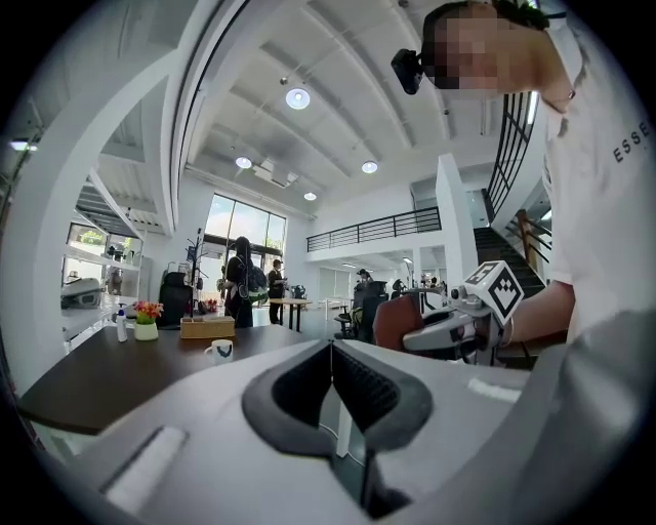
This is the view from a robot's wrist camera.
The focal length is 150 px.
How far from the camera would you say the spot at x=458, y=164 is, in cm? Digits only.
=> 369.4
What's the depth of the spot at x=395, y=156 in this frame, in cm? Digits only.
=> 503.8
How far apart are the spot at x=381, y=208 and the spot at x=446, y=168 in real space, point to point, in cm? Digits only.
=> 499.8
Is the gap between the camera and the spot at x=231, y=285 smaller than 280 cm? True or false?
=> True.
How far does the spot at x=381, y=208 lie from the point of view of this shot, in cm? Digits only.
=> 551.3
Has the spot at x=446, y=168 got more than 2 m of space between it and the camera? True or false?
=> False.
